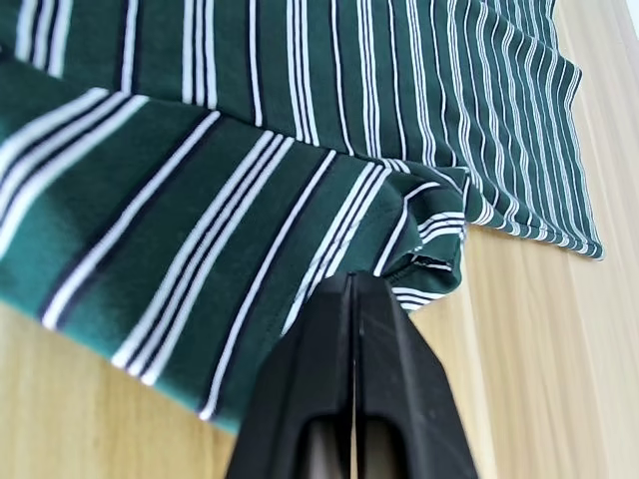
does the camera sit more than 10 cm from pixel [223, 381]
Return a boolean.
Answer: false
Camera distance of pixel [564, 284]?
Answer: approx. 25.4 cm
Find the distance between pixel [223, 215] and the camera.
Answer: approx. 9.6 cm
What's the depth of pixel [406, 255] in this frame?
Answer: approx. 13.7 cm
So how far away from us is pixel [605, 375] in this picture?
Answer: approx. 26.7 cm
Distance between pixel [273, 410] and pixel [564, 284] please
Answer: approx. 28.6 cm
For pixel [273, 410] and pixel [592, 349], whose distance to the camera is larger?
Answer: pixel [592, 349]
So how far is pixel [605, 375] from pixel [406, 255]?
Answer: approx. 27.1 cm
